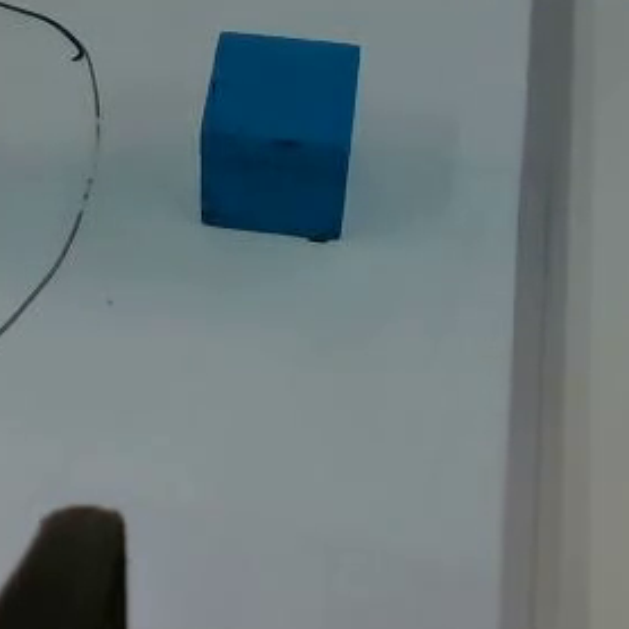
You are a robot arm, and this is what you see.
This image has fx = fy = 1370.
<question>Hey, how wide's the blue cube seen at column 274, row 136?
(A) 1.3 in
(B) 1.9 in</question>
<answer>(B) 1.9 in</answer>
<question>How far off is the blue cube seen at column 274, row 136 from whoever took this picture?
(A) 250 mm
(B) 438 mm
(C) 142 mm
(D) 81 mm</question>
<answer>(B) 438 mm</answer>
